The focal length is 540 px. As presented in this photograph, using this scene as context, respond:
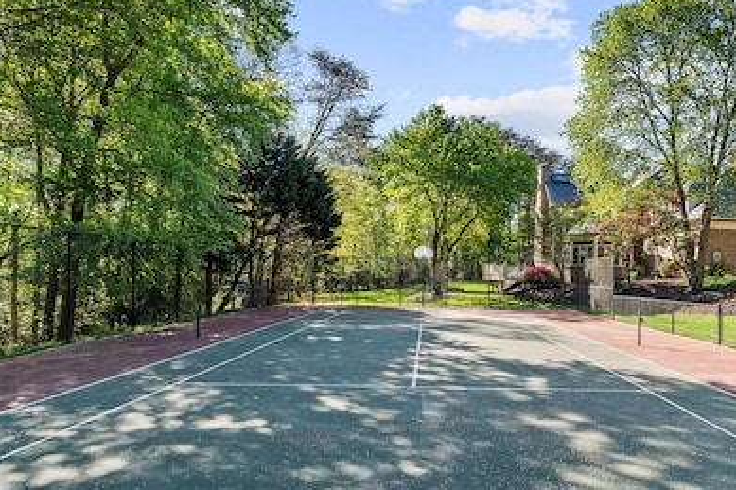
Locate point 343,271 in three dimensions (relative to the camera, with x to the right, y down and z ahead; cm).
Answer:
(-149, 188, 3805)

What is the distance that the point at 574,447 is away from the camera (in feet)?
19.8

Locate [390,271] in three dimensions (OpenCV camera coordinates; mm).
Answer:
(2036, 2169, 43504)

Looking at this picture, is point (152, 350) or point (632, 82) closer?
point (152, 350)

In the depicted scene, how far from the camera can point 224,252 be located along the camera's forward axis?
25.9m

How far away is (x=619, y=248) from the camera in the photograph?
107 ft

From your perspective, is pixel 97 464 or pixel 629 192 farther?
pixel 629 192

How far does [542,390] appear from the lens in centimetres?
905

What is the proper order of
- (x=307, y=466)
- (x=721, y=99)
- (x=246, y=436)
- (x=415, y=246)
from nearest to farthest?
(x=307, y=466) → (x=246, y=436) → (x=721, y=99) → (x=415, y=246)

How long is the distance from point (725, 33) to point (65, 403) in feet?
99.4

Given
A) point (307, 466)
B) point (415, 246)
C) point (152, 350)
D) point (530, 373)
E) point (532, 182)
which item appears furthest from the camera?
point (415, 246)

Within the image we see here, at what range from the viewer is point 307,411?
780 cm

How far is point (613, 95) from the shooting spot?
2771cm

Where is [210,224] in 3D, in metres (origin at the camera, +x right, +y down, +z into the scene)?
(-5.19, -0.68, 19.32)

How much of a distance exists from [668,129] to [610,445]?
26.3 meters

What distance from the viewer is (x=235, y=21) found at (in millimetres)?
20047

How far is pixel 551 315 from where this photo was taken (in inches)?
1009

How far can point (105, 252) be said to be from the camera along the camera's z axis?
1914cm

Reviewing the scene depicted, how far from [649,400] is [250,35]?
17619 millimetres

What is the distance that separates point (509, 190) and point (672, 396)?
24.1 metres

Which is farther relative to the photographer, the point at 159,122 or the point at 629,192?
the point at 629,192

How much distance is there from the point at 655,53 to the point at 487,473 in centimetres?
2852

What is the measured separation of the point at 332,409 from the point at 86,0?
11526 mm
